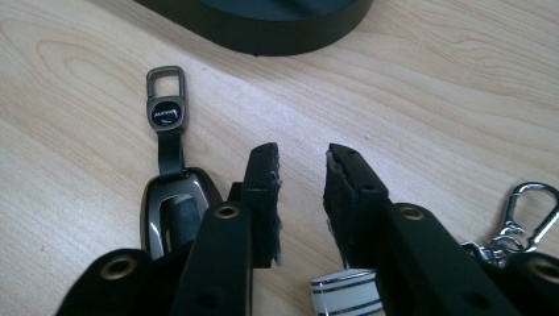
The silver clasp at (x=526, y=220) — depth? Round it.
=> 16 cm
How much greater is the camera distance to point (x=129, y=136) than to the key fob at (x=173, y=198)? Round it.
=> 2 cm
I wonder if point (x=264, y=223) is further away from the camera than point (x=129, y=133). Yes or no?
=> No
